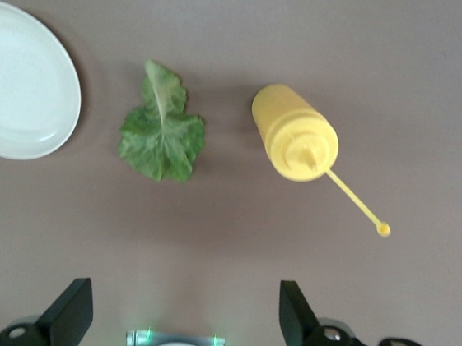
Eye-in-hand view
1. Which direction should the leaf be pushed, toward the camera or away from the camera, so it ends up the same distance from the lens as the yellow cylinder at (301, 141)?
toward the camera
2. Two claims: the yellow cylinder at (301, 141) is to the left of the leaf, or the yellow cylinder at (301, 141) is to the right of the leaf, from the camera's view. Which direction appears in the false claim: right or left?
left
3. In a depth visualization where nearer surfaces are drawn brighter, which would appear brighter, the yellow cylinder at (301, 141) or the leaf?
the yellow cylinder
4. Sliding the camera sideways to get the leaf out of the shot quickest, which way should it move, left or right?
right
